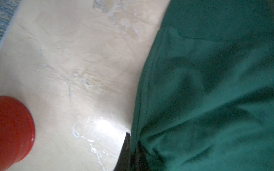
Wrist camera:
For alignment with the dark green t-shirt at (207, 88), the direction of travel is right.
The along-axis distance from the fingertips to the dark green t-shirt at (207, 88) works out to 2.9 cm.
